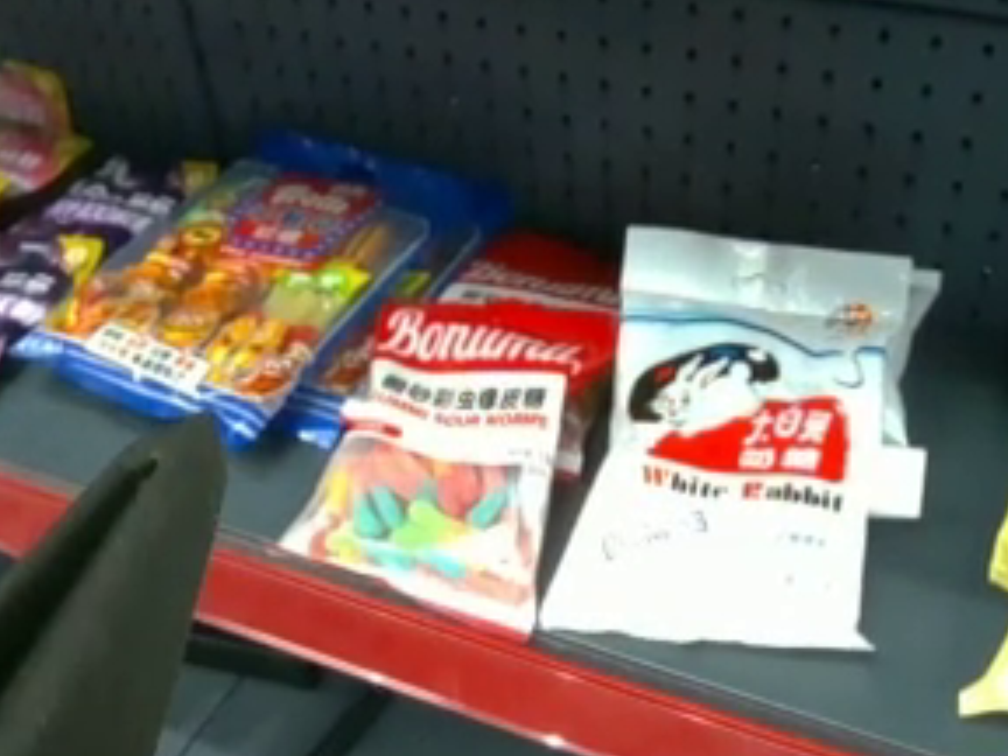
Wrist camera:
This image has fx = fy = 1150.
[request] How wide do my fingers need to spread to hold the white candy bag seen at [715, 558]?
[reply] around 116 mm
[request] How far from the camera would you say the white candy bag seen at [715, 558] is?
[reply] around 496 mm
